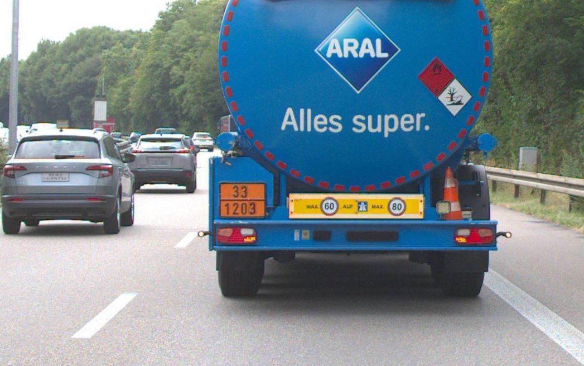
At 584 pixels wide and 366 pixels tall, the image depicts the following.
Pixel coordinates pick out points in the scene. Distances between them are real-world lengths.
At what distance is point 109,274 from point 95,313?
4428 millimetres

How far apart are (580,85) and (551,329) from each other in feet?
132

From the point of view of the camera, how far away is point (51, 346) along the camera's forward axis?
13784 mm

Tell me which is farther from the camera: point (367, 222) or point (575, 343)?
point (367, 222)

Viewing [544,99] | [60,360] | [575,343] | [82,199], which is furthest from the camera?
[544,99]

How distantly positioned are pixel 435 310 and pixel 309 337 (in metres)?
2.40

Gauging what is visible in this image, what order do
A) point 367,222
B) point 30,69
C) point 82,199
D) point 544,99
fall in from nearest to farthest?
point 367,222 < point 82,199 < point 30,69 < point 544,99

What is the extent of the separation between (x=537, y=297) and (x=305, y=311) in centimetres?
257

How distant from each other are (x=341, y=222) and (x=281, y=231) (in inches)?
20.0

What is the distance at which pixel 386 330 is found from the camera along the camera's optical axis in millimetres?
15082

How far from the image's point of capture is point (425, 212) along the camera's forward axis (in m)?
15.4

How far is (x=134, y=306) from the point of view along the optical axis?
17.0 metres

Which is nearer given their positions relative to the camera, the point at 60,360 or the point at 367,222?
the point at 60,360

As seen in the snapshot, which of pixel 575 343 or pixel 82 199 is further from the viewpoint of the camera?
pixel 82 199

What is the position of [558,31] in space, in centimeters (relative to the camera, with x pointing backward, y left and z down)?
(-5575, -780, -440)

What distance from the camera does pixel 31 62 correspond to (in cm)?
5497

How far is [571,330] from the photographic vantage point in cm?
1510

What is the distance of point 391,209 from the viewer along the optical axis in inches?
608

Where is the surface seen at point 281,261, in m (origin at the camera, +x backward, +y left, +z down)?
(-17.38, 0.09, 0.71)

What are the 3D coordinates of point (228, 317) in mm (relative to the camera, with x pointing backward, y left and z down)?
(-15984, 527, 1114)

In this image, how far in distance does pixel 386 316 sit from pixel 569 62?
134ft

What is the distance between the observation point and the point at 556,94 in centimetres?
5793

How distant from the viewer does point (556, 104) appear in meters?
57.2
